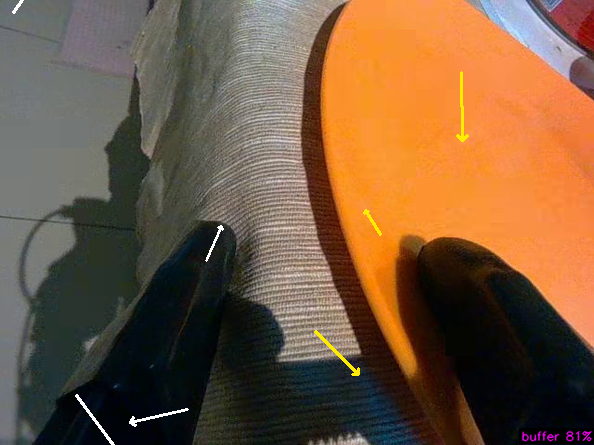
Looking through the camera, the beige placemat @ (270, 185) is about 10.6 centimetres away.
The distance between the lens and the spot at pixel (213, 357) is 8.7 centimetres.
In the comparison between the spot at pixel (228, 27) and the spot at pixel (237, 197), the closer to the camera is the spot at pixel (237, 197).
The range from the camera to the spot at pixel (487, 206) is 13.6 centimetres.
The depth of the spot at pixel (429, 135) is 13.8 centimetres.
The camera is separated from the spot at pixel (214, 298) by 8.5 centimetres.
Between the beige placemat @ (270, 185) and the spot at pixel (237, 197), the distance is 1.0 centimetres.
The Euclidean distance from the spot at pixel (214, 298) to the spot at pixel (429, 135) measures 9.9 centimetres.
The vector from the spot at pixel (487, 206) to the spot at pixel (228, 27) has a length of 12.0 centimetres.
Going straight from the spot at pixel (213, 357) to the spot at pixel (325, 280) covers 3.2 centimetres.
